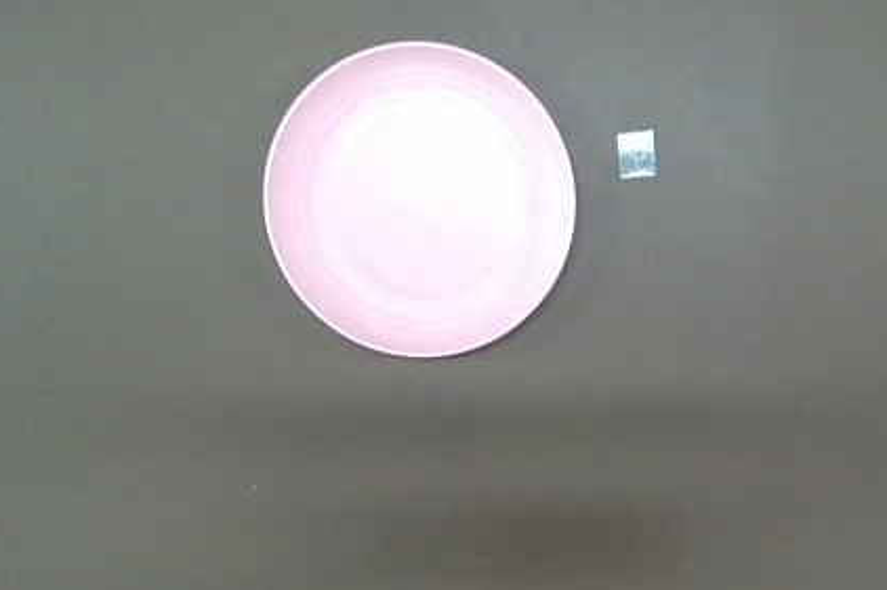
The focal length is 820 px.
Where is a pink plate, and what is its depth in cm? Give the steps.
Location: (421, 204)
Edges: (420, 43), (420, 355)
Size in the image = 355 - 43 = 312 px
True size: about 19.9 cm
Depth = focal length * true size / size in the image = 820 * 19.9 / 312 = 52.3 cm
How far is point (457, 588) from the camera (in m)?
0.59
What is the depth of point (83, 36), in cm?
52.3
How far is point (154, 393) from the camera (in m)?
0.56
